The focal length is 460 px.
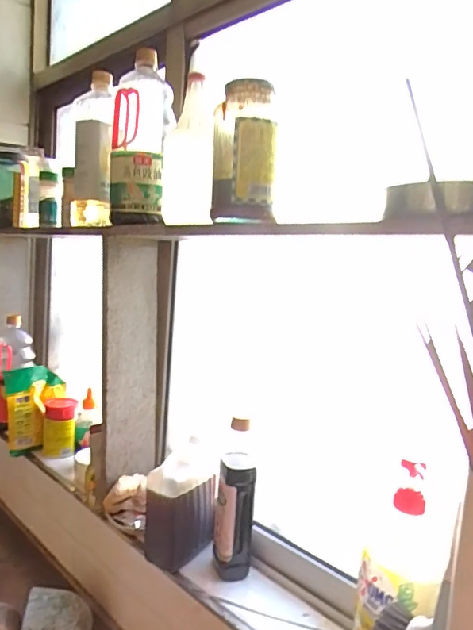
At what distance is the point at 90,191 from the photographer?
852 mm

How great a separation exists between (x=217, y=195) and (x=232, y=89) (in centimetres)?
12.1

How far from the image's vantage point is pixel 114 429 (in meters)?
0.821

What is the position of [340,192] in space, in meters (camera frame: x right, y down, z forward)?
(0.169, -0.199, 0.754)

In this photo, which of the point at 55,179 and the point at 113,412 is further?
the point at 55,179

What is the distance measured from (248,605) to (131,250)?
0.583 m

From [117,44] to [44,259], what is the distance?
568 millimetres

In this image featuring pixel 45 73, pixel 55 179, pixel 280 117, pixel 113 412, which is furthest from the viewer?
pixel 45 73

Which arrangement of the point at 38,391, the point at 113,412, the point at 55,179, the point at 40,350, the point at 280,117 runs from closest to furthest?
the point at 280,117, the point at 113,412, the point at 55,179, the point at 38,391, the point at 40,350

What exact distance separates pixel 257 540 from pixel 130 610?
27.4cm

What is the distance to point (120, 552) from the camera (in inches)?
34.41

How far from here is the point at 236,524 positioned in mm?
678

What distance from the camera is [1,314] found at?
1300 mm

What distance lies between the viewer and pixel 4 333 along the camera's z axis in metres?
1.241

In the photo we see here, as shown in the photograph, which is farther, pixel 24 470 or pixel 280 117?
pixel 24 470

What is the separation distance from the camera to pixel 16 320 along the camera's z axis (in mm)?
1252

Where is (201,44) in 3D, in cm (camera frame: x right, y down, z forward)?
(-6.0, -46.1, 78.9)

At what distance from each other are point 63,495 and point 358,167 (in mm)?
1026

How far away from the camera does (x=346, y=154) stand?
720 millimetres

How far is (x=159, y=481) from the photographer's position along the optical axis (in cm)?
70.0

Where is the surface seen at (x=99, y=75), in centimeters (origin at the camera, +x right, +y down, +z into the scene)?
(-23.5, -41.1, 79.7)

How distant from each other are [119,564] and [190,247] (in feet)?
1.975

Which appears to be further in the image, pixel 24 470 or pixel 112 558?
pixel 24 470
